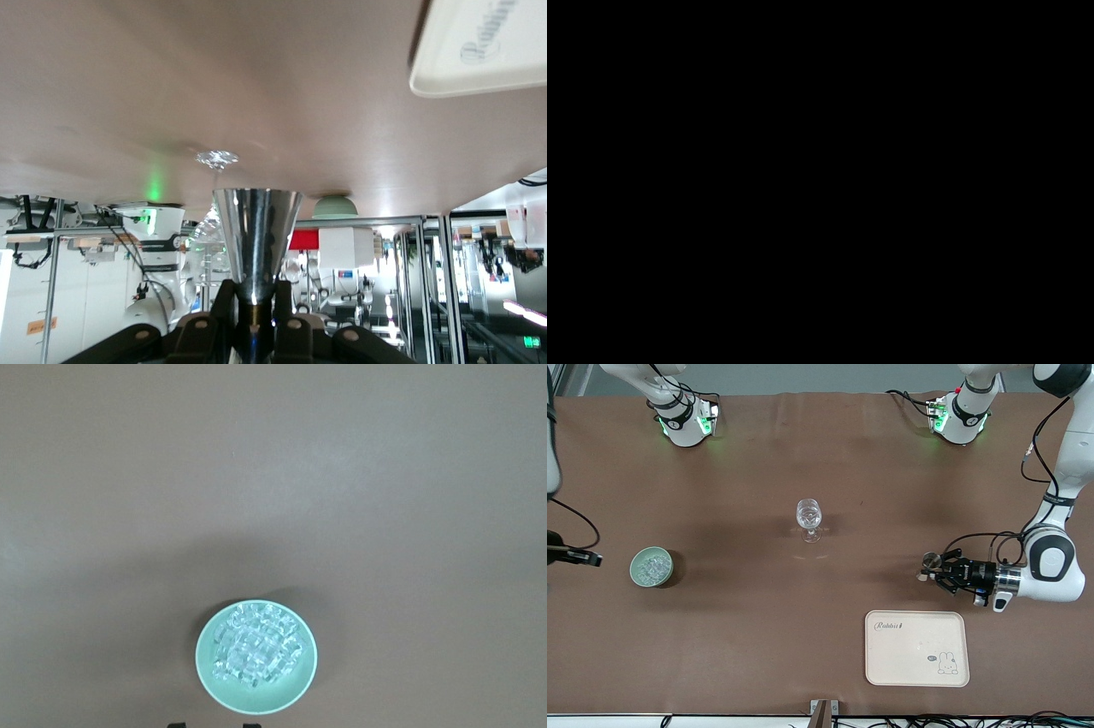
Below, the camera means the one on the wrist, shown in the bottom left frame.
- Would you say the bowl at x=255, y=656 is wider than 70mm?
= yes
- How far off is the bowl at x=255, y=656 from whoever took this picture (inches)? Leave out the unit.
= 18
